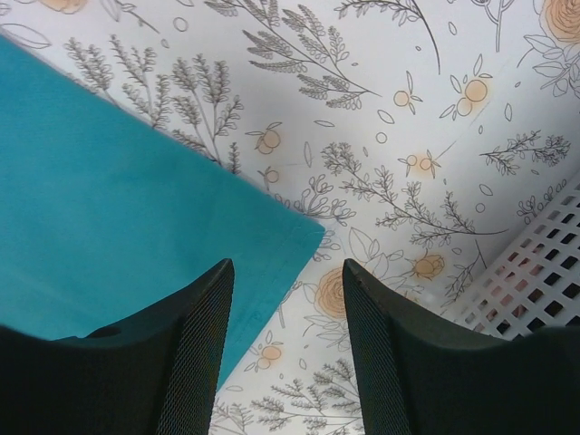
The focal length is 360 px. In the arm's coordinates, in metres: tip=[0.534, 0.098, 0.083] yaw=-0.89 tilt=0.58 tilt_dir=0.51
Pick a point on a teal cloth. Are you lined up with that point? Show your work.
Teal cloth: at (115, 215)
Spot straight below the gripper: (277, 222)
Error right in the picture ≈ -0.090 m
Error up in the picture ≈ 0.008 m
Picture right, in the arm's axes = (cos(yaw), sin(yaw)) = (cos(-0.89), sin(-0.89)) = (0.629, -0.777)
Picture up, in the arm's axes = (-sin(yaw), cos(yaw)) = (0.777, 0.629)
Move = error right · picture right + error up · picture up = -0.090 · (0.629, -0.777) + 0.008 · (0.777, 0.629) = (-0.050, 0.075) m
Target = tip + move = (0.534, 0.098) + (-0.050, 0.075) = (0.484, 0.173) m
Length of the move = √((-0.050)² + 0.075²) = 0.090 m
Lined up (within 0.02 m)? 0.090 ≥ 0.02, so no
